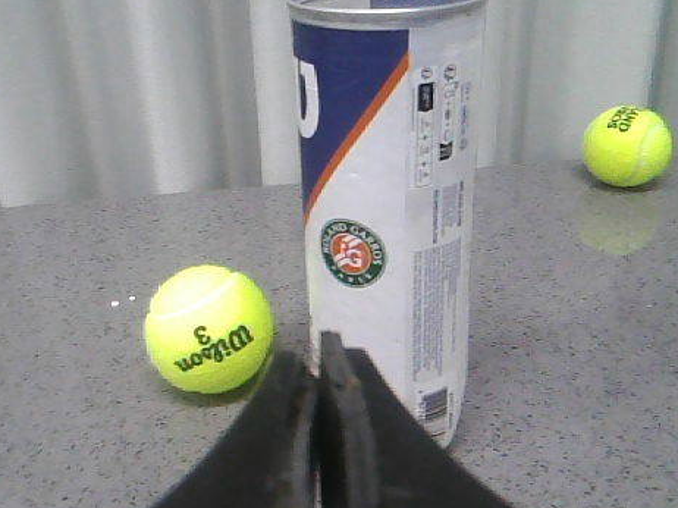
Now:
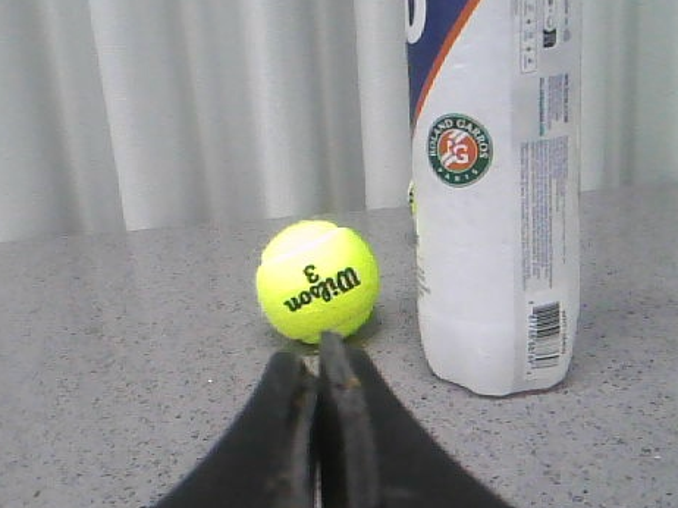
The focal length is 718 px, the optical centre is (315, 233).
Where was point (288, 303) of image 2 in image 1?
[178, 363]
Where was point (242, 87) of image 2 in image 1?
[126, 57]
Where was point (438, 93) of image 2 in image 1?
[331, 195]
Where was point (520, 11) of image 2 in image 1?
[416, 127]
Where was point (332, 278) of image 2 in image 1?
[224, 338]
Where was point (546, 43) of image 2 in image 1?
[442, 156]
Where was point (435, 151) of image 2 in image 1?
[328, 249]
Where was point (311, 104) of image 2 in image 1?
[203, 76]
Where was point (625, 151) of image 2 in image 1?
[519, 125]
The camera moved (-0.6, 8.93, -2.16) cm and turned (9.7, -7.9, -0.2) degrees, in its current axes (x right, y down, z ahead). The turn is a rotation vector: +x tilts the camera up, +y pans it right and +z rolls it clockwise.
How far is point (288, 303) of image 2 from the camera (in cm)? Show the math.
Match in image 1: (178, 363)
Lens distortion: small
Without the rotation = (178, 363) rotated by (-9.7, 7.9, 0.2) degrees = (274, 490)
Parallax in y = 490 - 303 = 187 px
Pixels from centre = 490 - 233 = 257 px
Depth = (focal length · move down - pixels from centre · move ahead) / parallax = (718 · 8.93 - 257 · (-2.16)) / 187 = (6411.74 - (-555.12)) / 187 = 6966.86 / 187 = 37.3 cm
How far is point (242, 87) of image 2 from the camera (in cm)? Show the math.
Match in image 1: (126, 57)
Lens distortion: small
Without the rotation = (126, 57) rotated by (-9.7, 7.9, 0.2) degrees = (233, 184)
Parallax in y = 184 - 87 = 97 px
Pixels from centre = 184 - 233 = -49 px
Depth = (focal length · move down - pixels from centre · move ahead) / parallax = (718 · 8.93 - (-49) · (-2.16)) / 97 = (6411.74 - 105.84) / 97 = 6305.9 / 97 = 65.0 cm
